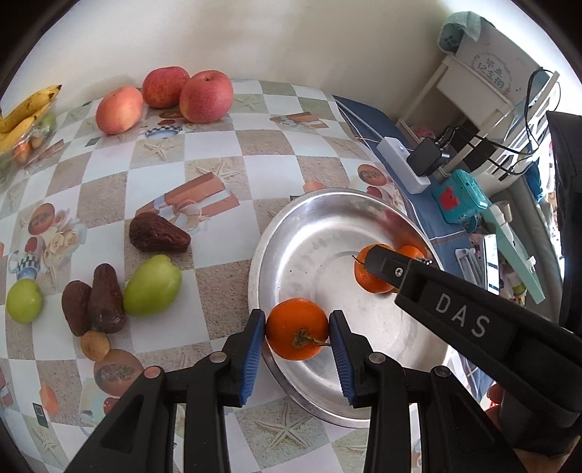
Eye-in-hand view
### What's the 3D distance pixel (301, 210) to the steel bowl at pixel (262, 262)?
Roughly 67 mm.

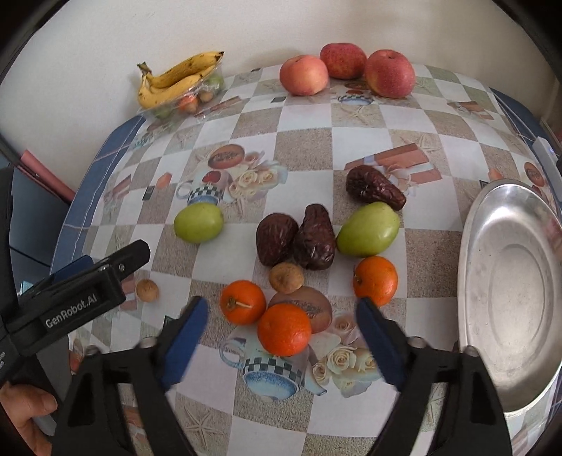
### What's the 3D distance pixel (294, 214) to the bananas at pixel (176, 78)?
Roughly 380 mm.

